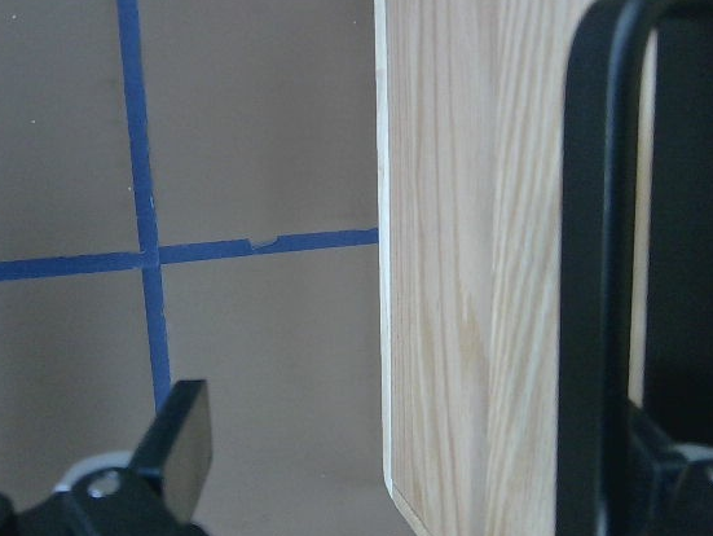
Q: What's the depth of the handle at (593,279) in this frame? (in m) Roughly is fine.
A: 0.12
Q: the depth at the surface at (545,466)? (in m) Roughly is fine.
A: 0.23
Q: Tell me the distance between the surface at (406,61) and the handle at (593,279). (in m) Roughly is fine.
A: 0.22
Q: Distance, the surface at (472,500) to the surface at (545,466)? (in m) Roughly is fine.
A: 0.07
